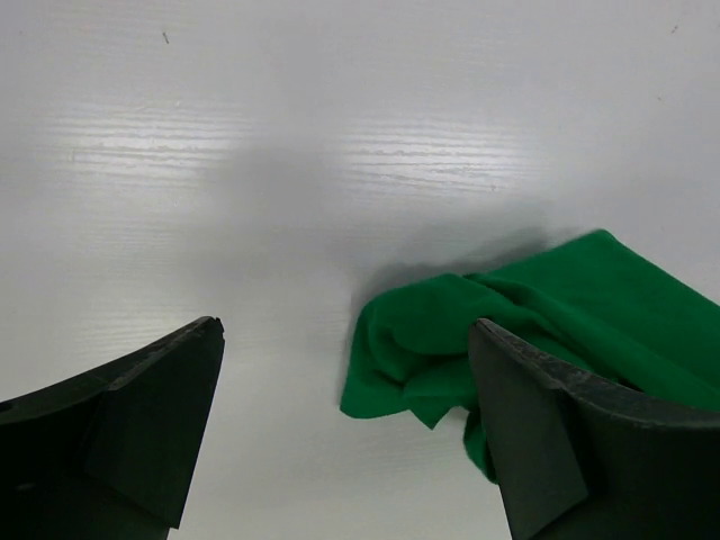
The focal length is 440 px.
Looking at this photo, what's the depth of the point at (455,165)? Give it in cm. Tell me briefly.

It's about 31.0 centimetres away.

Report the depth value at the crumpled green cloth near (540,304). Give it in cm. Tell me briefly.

About 29.9 centimetres.

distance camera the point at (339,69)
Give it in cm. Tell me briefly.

Close to 27.5 centimetres.

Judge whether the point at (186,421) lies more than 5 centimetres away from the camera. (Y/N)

Y

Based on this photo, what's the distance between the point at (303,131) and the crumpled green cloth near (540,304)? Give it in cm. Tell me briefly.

Straight line: 19.5 centimetres.

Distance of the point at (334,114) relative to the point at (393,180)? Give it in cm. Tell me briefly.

I get 5.8 centimetres.

